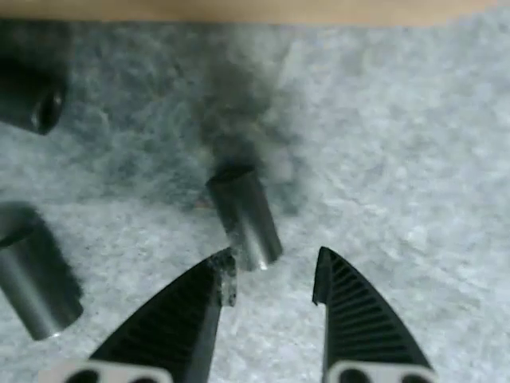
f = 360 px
the sleeve located at x=246, y=216 span across: 17 mm
the sleeve located at x=246, y=216 longest dimension: 38 mm
